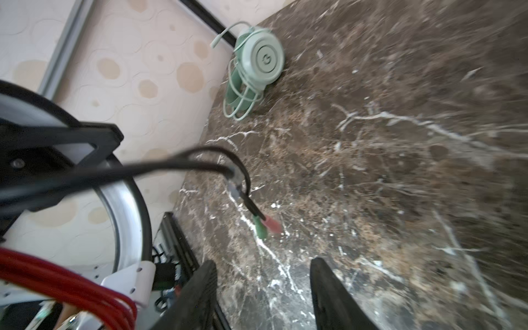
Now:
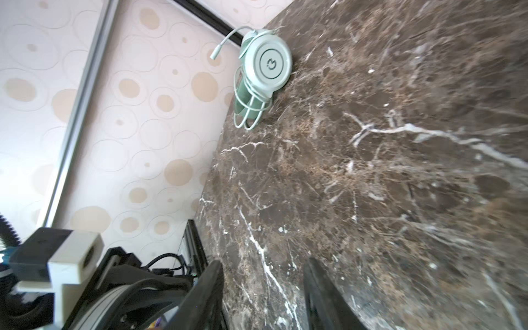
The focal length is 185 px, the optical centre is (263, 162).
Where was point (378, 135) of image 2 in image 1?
[360, 121]
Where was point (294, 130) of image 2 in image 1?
[286, 119]
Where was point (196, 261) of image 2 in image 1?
[177, 250]
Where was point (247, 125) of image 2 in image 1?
[237, 116]
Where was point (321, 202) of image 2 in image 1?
[312, 178]
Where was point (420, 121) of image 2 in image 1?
[391, 110]
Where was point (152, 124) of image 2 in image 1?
[132, 109]
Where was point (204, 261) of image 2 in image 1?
[187, 250]
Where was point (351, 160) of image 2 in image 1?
[338, 141]
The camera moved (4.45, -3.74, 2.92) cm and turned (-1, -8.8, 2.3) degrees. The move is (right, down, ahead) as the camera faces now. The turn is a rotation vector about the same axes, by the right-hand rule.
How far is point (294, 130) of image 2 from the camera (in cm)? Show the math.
In image 1: (286, 119)
Lens distortion: small
Corrected for the turn = (286, 119) rotated by (1, 8.8, -2.3) degrees = (314, 113)
Shift in x = 314 - 294 = 20 px
Pixels from centre = 314 - 263 = 51 px
Depth = (focal length · move right - pixels from centre · move ahead) / shift = (185 · 4.45 - 51 · 2.92) / 20 = (823.25 - 148.92) / 20 = 674.33 / 20 = 33.7 cm
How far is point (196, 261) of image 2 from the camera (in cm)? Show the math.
In image 1: (177, 250)
Lens distortion: small, but non-square pixels can throw off triangulation
Estimated depth ≈ 57.8 cm
